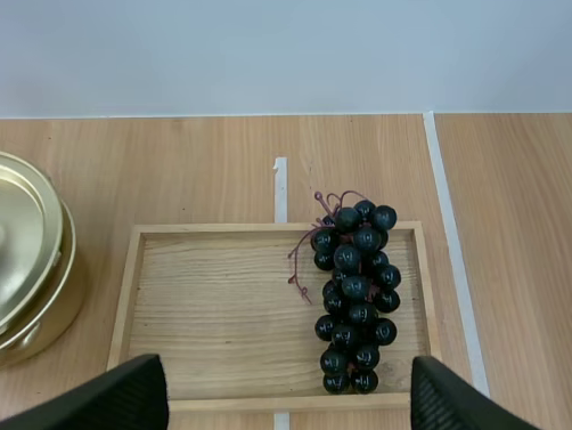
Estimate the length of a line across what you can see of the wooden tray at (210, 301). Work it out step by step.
True span ≈ 15.8 cm
Edge pixels: (272, 224), (274, 410)
Span in pixels = √((274 - 272)² + (410 - 224)²) = 186 px
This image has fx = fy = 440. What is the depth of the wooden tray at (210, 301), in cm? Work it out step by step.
Distance = focal length × true span / span in pixels = 440 × 15.8 / 186 = 37.4 cm
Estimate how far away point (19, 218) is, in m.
0.338
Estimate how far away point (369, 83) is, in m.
0.454
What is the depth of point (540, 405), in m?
0.361
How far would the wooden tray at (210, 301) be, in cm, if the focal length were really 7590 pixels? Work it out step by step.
Distance = focal length × true span / span in pixels = 7590 × 15.8 / 186 = 644.7 cm
